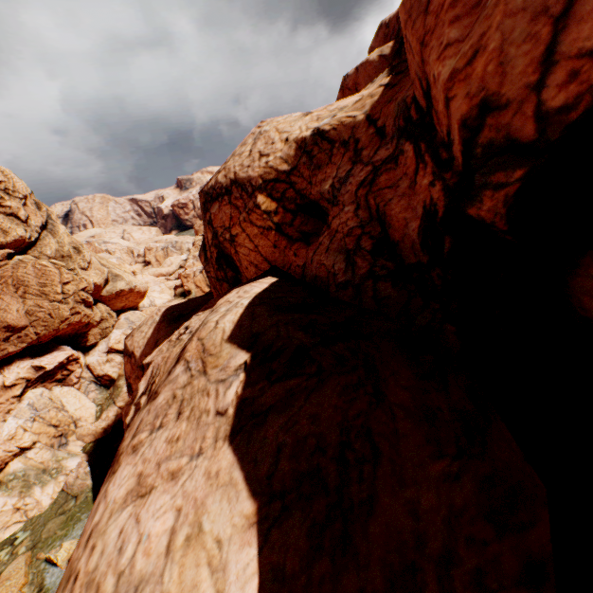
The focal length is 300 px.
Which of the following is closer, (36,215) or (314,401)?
(314,401)

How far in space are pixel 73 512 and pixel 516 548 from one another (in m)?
33.7

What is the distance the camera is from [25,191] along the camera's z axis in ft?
113

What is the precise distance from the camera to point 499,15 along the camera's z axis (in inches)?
168

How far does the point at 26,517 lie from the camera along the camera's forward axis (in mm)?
26320

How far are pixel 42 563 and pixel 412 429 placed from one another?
31432 millimetres

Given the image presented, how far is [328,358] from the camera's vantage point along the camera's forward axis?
6.40 m

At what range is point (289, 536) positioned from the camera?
4.35 metres

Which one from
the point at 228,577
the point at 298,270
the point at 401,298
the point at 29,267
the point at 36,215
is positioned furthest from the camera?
the point at 36,215

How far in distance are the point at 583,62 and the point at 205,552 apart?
28.0 ft

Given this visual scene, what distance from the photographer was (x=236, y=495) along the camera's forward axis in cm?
511

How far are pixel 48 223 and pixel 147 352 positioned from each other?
99.1 ft

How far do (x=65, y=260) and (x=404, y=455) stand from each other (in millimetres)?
44681

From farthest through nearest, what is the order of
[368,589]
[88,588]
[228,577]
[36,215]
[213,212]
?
[36,215] > [213,212] > [88,588] > [228,577] > [368,589]

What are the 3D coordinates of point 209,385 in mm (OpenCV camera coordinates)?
(-2138, 2177, 7511)

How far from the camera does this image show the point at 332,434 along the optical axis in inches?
205

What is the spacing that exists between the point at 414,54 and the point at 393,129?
2174 mm

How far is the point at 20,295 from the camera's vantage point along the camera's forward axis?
30.7 m

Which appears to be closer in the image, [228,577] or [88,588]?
[228,577]

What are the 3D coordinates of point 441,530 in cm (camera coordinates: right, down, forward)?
(185, 297, 386)

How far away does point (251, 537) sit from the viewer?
14.9ft

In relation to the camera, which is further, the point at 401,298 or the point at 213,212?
the point at 213,212

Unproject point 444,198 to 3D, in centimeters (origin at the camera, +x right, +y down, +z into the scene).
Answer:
(329, -218, 668)
